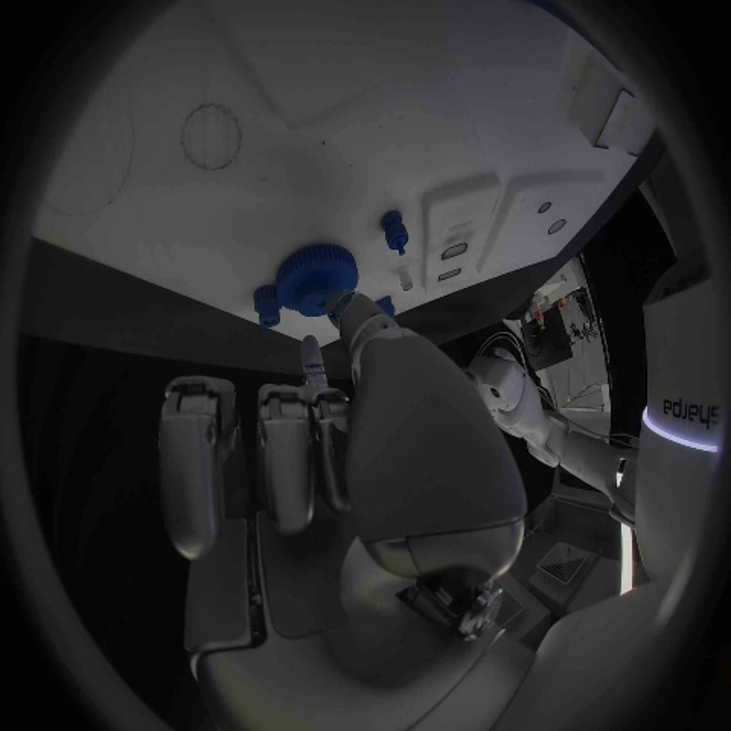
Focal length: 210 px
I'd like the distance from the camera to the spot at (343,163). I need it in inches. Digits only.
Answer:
3.1
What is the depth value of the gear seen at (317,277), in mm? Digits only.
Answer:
133
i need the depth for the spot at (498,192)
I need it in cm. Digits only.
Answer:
9.9
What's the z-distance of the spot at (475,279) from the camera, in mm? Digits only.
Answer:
234
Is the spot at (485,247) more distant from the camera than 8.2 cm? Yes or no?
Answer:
Yes
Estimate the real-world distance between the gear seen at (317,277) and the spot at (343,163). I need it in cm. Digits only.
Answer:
6.5
